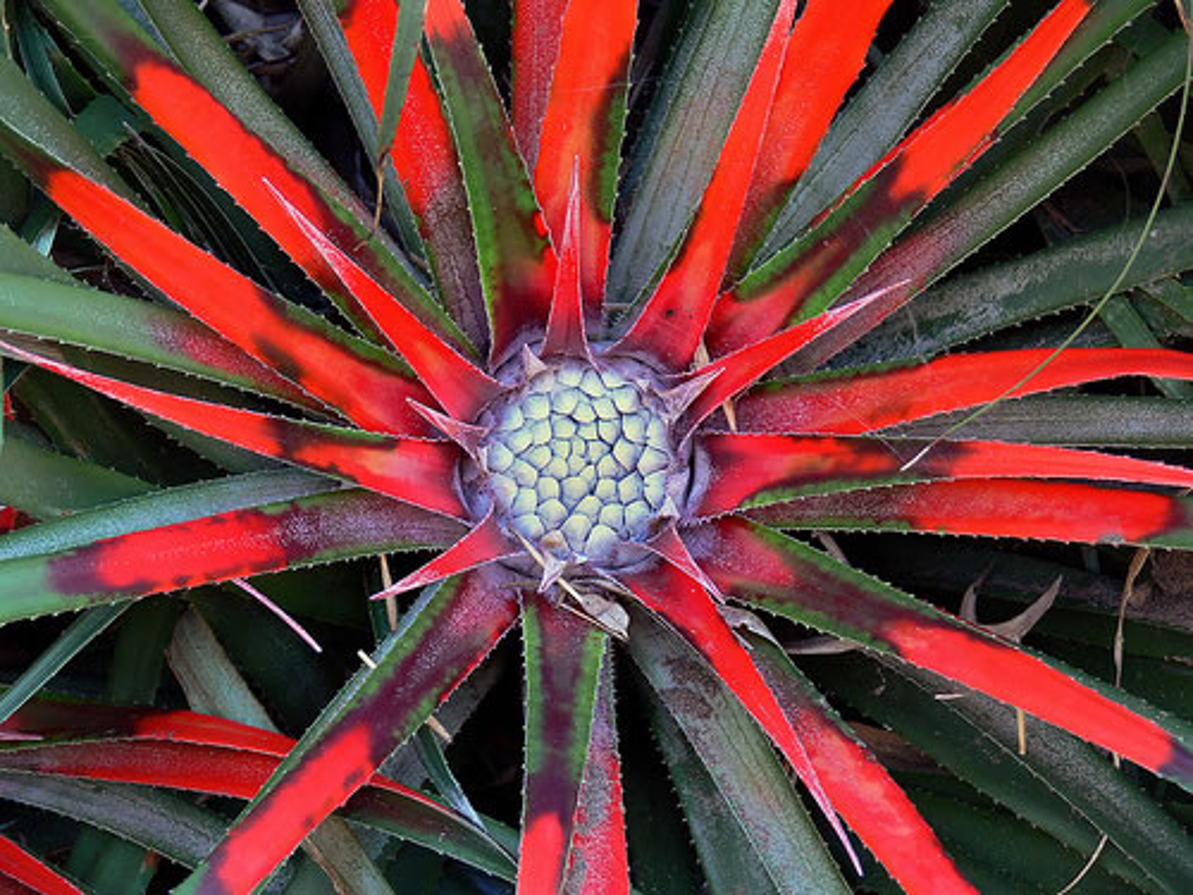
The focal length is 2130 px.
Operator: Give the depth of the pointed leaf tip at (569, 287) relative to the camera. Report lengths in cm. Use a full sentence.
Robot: The scene depth at the pointed leaf tip at (569, 287) is 50.5 cm.
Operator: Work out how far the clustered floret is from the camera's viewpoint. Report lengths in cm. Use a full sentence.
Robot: The picture puts the clustered floret at a depth of 51.8 cm.
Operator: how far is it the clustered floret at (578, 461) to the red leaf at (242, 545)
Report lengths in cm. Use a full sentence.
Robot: Taking depth into account, the clustered floret at (578, 461) and the red leaf at (242, 545) are 8.3 cm apart.
